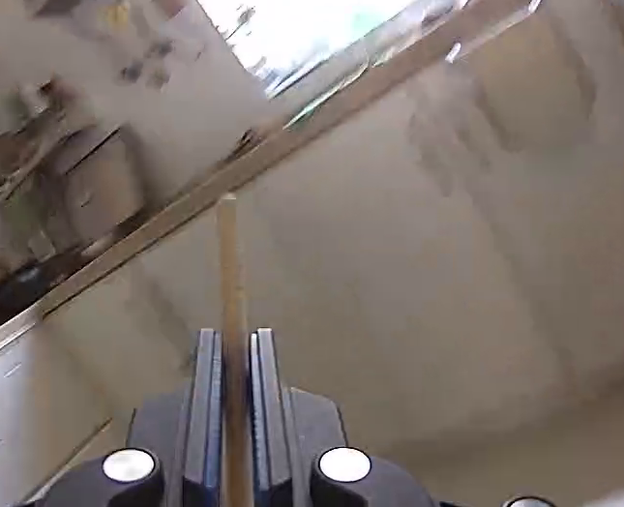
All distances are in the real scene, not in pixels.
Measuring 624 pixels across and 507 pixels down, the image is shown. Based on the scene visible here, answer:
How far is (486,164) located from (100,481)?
0.997m

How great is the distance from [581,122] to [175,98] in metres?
1.209

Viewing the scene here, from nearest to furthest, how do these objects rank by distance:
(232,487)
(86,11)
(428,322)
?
1. (232,487)
2. (428,322)
3. (86,11)

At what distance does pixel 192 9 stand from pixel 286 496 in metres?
1.726

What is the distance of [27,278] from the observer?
62.21 inches

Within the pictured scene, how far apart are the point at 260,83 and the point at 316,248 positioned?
0.684 m

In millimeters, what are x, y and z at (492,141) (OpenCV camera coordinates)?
(313, -185, 977)

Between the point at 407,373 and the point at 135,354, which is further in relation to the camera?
the point at 135,354

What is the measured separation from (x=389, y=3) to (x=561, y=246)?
2.791 feet

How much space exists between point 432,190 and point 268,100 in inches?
29.92

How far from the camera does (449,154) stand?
1011 mm

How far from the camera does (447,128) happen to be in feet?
3.261

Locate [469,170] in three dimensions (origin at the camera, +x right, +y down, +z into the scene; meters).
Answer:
(0.277, -0.140, 1.010)

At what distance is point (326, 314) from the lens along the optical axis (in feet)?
3.964

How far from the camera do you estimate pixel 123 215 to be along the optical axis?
1742 mm

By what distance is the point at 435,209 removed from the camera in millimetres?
1057

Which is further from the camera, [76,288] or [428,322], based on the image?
[76,288]

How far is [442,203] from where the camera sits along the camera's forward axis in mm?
1048

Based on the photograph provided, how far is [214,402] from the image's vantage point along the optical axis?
0.326 ft

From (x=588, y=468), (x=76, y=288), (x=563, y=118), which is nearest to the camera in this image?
(x=563, y=118)

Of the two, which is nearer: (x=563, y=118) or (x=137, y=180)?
(x=563, y=118)

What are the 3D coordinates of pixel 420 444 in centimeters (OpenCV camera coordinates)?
(24.8, 42.5, 127.1)

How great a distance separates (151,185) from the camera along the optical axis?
1800 millimetres
